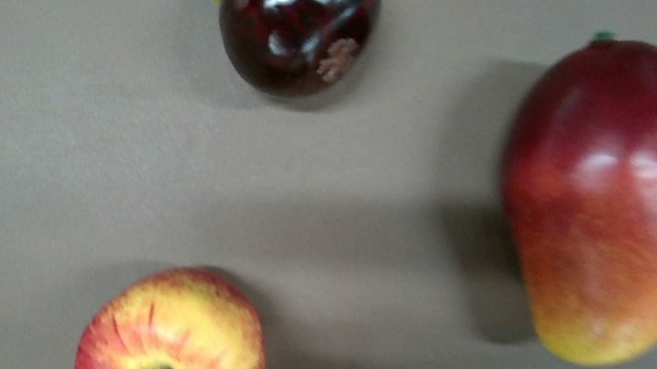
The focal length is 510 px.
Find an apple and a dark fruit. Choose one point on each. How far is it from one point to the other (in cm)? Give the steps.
Apple: pixel (169, 364), depth ≈ 18.0 cm
Dark fruit: pixel (296, 8), depth ≈ 17.8 cm
Difference in the image plane ≈ 13.3 cm
Depth difference = 18.0 - 17.8 = 0.2 cm
Distance = sqrt(difference in the image plane^2 + depth difference^2) = sqrt(13.3^2 + 0.2^2) = 13.3 cm
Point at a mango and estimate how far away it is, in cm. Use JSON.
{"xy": [593, 200], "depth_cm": 17.4}
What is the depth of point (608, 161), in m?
0.170
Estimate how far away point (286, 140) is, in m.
0.232
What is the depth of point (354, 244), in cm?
23.4
